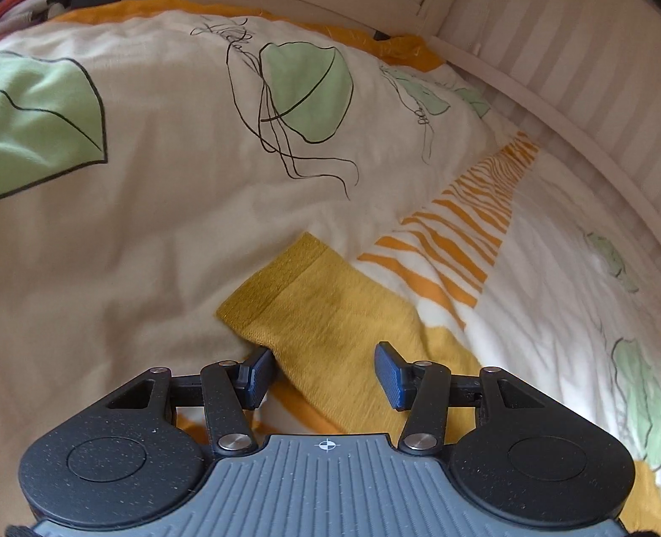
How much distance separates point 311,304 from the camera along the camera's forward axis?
0.170 m

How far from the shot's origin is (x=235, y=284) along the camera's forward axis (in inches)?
6.35

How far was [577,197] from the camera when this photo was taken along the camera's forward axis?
0.766m

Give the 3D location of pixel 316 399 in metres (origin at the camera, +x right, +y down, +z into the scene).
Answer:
(-0.006, 0.058, 0.131)

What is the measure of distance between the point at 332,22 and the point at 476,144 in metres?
0.413

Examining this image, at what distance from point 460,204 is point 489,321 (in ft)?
0.624

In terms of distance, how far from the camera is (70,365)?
0.296 ft

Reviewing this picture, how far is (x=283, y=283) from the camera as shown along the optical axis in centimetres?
17.4

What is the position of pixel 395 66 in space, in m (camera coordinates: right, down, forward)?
(0.160, -0.502, 0.651)

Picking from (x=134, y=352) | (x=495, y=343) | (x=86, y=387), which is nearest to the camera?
(x=86, y=387)

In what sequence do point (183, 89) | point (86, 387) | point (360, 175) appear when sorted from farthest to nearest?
point (360, 175) → point (183, 89) → point (86, 387)

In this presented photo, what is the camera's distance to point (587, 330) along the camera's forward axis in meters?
0.292

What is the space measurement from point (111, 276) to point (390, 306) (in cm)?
15.5

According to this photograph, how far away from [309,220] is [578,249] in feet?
2.036

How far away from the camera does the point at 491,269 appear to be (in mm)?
285

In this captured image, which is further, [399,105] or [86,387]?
[399,105]

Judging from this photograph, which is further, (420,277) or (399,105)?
(399,105)

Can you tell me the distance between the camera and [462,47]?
2.800 ft

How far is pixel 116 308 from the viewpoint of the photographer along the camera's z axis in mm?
116

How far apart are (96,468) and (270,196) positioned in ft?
0.624

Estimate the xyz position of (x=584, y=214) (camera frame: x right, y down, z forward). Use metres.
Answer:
(0.806, -0.177, 0.747)

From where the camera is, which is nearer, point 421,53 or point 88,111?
point 88,111

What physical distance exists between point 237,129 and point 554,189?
95.7 centimetres
